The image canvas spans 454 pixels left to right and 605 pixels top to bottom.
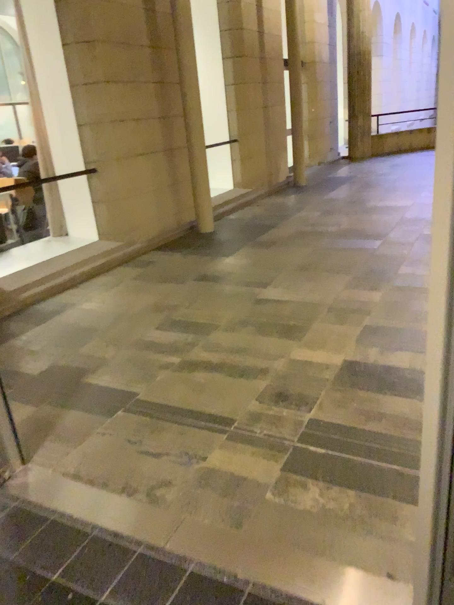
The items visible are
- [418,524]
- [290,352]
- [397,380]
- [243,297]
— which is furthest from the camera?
[243,297]

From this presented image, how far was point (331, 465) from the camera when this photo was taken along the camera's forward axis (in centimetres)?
202

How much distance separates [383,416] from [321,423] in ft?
0.93

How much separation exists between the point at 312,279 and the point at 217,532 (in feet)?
8.91

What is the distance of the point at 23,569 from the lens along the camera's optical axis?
1.68 meters

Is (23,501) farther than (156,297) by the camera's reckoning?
No

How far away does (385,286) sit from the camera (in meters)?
3.87

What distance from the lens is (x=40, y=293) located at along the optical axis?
4.50m

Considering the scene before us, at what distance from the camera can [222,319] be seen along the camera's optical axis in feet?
11.6

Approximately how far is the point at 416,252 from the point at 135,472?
3.35 meters

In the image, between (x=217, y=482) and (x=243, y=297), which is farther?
(x=243, y=297)

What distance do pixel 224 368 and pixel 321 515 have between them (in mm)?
1183

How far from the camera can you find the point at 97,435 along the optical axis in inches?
92.8

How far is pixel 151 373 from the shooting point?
2881 mm

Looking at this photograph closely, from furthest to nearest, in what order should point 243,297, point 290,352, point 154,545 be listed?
point 243,297, point 290,352, point 154,545

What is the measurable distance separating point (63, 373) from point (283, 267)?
226 centimetres

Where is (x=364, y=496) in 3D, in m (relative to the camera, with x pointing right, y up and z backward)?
(0.50, -0.73, -1.84)

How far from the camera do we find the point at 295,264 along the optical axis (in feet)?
15.0

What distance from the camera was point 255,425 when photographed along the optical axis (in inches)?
91.6

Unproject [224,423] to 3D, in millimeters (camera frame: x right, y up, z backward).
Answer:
(-6, -594, -2365)

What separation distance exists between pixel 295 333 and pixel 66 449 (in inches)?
61.6

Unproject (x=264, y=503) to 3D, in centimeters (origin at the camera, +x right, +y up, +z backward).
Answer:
(14, -76, -185)

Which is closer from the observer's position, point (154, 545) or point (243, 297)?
point (154, 545)
